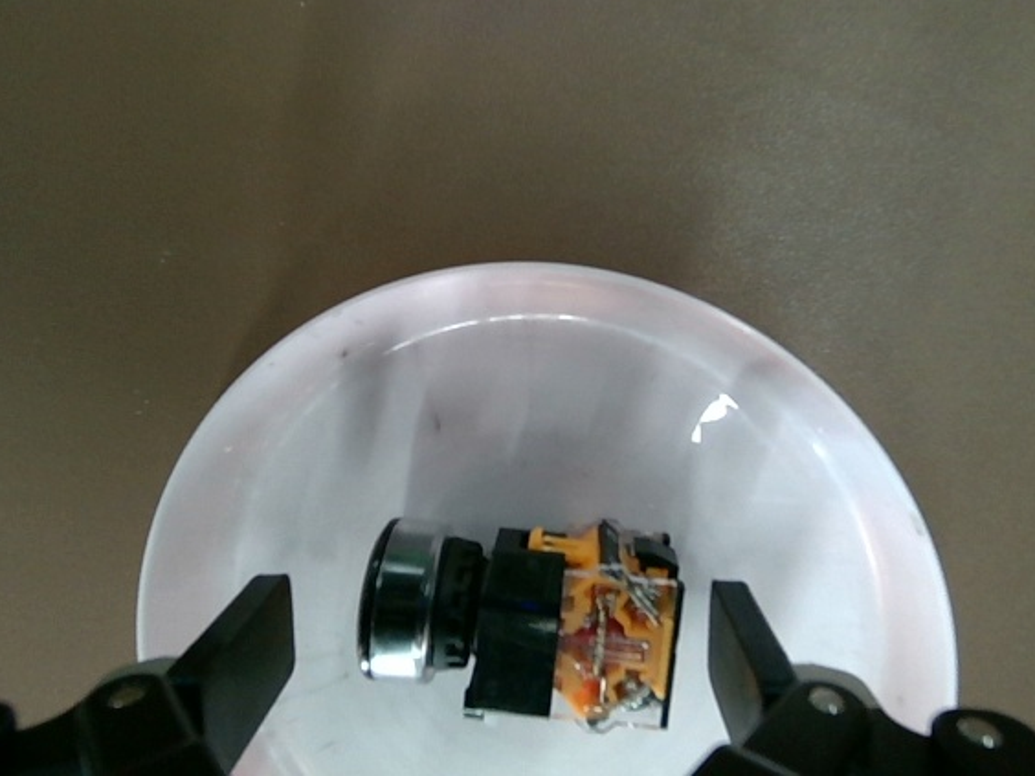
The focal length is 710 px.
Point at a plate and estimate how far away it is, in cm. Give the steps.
Location: (479, 399)
Edges: (154, 520), (919, 516)
Size in pixels = √((919 − 154)² + (520 − 516)²) = 765 px
Actual size ≈ 17.0 cm
Distance from the camera = focal length × actual size ÷ size in pixels = 710 × 17.0 ÷ 765 = 15.8 cm
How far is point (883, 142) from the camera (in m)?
0.157
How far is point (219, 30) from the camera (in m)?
0.168
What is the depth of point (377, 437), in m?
0.172
